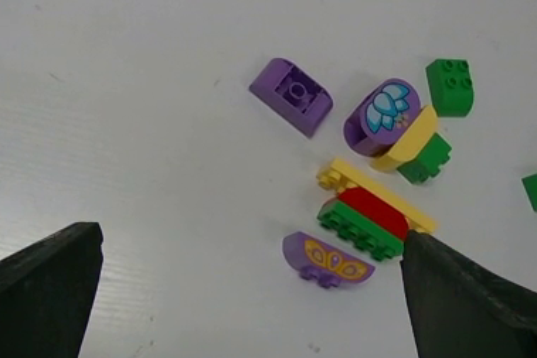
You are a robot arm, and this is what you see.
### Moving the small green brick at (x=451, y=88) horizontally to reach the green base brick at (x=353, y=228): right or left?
left

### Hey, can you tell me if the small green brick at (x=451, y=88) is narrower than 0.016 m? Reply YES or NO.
NO

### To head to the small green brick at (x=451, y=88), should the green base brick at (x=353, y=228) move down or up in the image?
up

